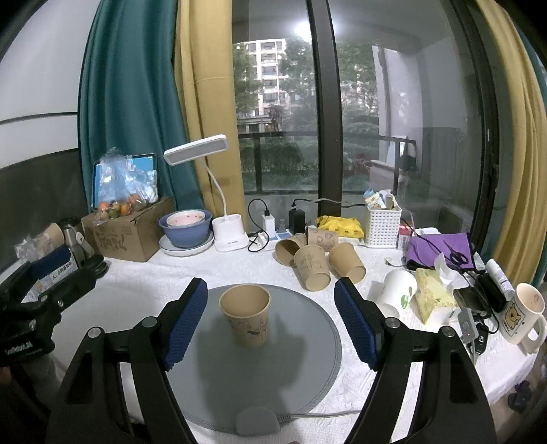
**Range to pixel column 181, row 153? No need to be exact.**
17 inches.

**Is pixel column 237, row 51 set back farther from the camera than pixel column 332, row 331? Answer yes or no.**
Yes.

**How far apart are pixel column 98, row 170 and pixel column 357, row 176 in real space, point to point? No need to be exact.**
36 inches.

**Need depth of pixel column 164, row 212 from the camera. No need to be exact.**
25 inches.

